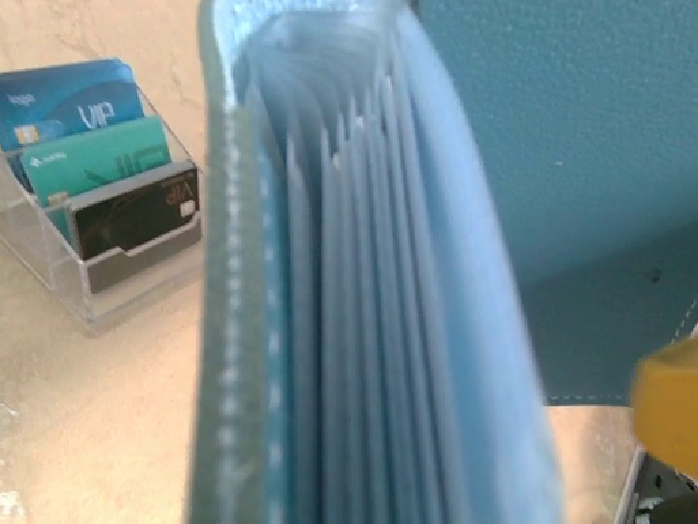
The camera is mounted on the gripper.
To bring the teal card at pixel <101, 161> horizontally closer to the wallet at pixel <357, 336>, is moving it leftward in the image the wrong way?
Yes.
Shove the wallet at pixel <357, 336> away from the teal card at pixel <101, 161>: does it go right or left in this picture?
Right.
